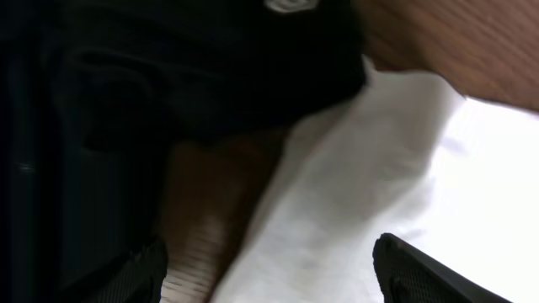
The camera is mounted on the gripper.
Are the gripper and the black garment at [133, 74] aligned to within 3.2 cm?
no
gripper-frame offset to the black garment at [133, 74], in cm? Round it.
In the end effector's own frame, reaching the black garment at [133, 74] takes a move of 4 cm to the left, 6 cm up and 2 cm forward.
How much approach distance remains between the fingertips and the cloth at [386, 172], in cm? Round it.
About 3 cm along the axis.
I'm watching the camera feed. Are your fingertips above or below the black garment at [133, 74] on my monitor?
The fingertips appear below the black garment at [133, 74] in the photo.
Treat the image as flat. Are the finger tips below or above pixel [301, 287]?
The finger tips appear above pixel [301, 287] in the image.
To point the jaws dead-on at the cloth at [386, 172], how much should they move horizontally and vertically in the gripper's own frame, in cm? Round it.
5 cm to the right and 1 cm up, roughly.
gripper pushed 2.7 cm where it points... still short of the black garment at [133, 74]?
no
